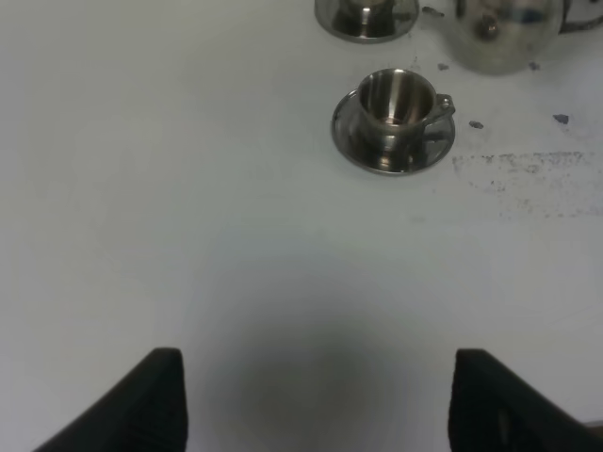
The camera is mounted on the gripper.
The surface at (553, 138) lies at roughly 454 mm from the camera.
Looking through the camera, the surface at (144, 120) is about 462 mm away.
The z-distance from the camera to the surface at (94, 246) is 400 mm.
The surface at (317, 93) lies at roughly 479 mm from the camera.
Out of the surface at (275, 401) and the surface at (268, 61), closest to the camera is the surface at (275, 401).
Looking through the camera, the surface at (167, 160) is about 441 mm away.
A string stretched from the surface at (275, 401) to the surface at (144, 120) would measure 251 mm.
